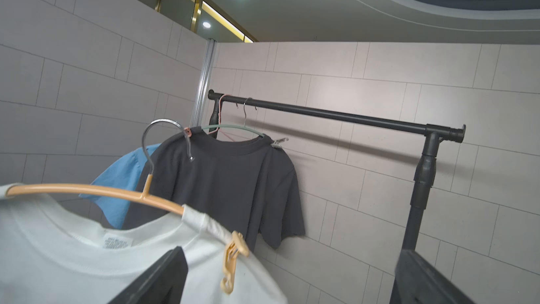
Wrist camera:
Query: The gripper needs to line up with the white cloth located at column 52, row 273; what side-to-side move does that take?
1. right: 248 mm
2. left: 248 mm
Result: 2
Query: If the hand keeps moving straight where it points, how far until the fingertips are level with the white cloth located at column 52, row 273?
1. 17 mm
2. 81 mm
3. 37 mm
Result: 2
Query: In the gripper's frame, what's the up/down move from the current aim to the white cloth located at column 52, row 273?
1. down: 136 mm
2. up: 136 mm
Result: 1
